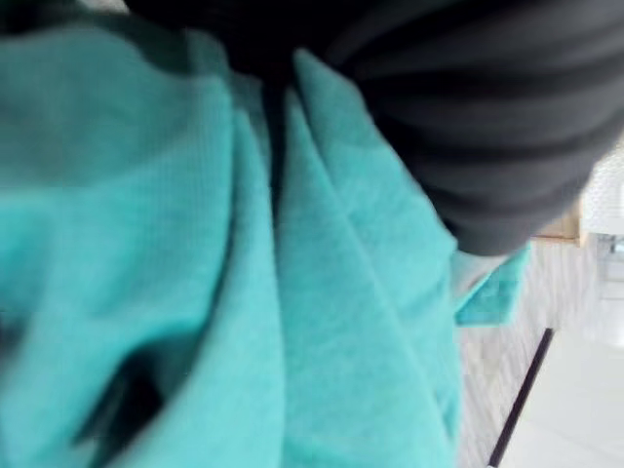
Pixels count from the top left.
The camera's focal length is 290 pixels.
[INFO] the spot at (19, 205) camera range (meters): 0.041
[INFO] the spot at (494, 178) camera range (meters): 0.060
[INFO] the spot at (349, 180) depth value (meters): 0.061
